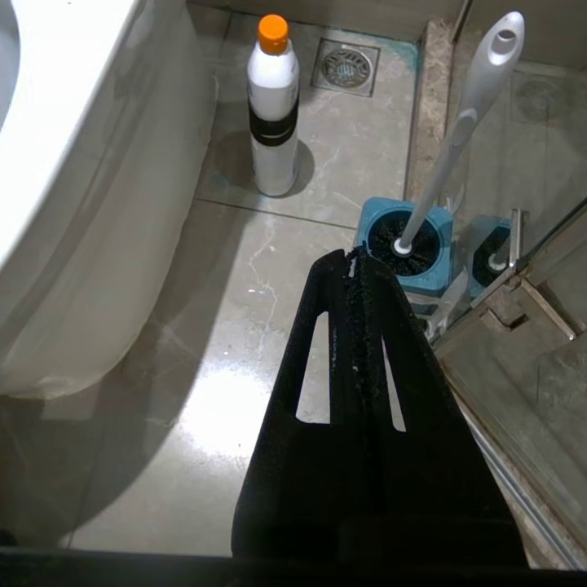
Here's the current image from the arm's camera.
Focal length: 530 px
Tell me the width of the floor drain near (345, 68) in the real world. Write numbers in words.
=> ten centimetres
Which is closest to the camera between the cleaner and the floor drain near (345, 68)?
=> the cleaner
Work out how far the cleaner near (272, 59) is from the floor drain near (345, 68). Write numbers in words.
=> thirty-four centimetres
